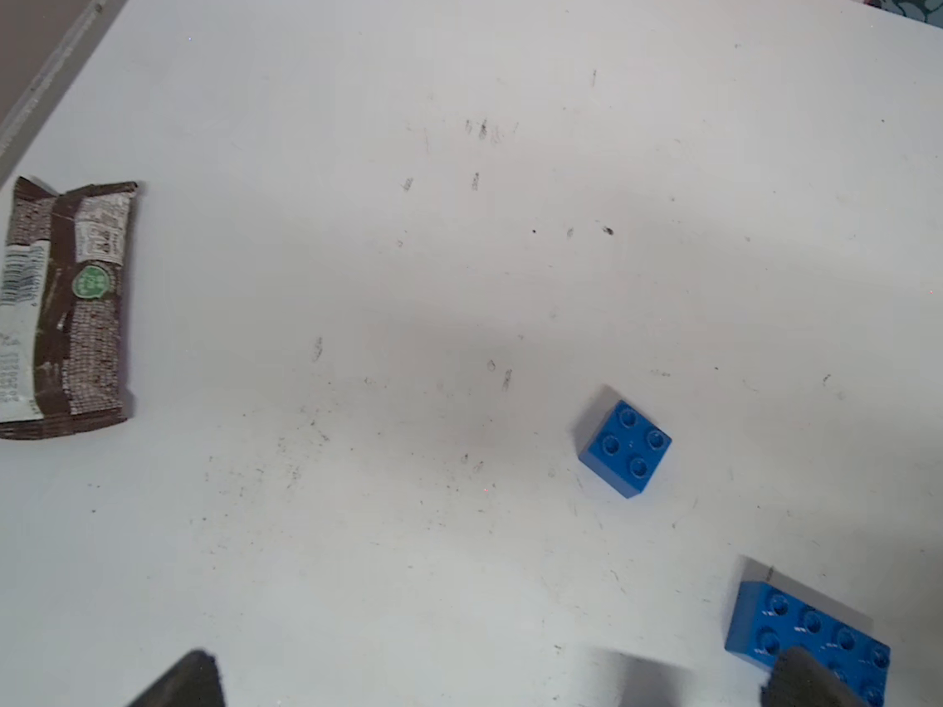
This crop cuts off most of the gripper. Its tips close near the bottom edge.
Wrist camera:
Which one's closer to my fingers, the brown snack wrapper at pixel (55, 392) or the blue cube brick at pixel (774, 621)?
A) the blue cube brick
B) the brown snack wrapper
A
I want to know how far the small blue lego brick at pixel (624, 451) is from the camera.
A) 27.0 cm
B) 46.1 cm
A
Estimate the left/right move needed to align the gripper with the small blue lego brick at pixel (624, 451).
A) right: 6.4 cm
B) left: 6.4 cm
A
